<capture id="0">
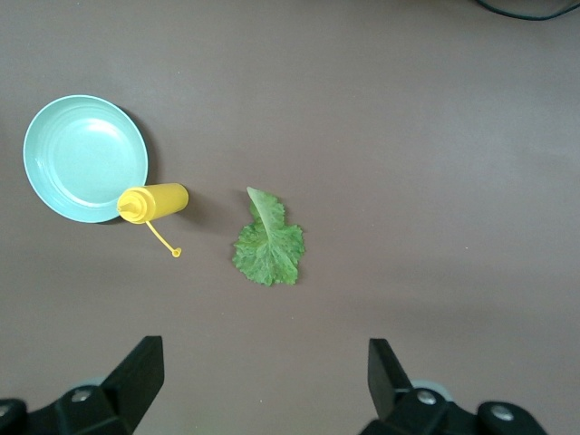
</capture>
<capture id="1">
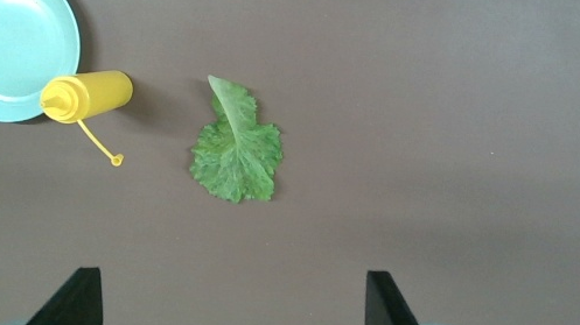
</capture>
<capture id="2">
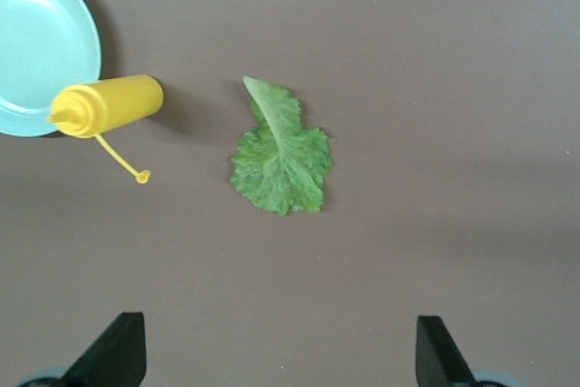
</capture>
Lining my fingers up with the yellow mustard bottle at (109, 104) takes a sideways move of 17.1 centimeters left.
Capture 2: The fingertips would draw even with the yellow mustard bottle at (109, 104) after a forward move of 26.1 centimeters.
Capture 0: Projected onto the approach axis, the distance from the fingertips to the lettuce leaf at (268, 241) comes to 40.2 centimeters.
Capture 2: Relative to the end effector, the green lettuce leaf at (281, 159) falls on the left.
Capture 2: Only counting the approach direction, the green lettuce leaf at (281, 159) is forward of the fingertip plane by 36.4 centimeters.
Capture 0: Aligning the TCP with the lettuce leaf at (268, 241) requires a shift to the left.
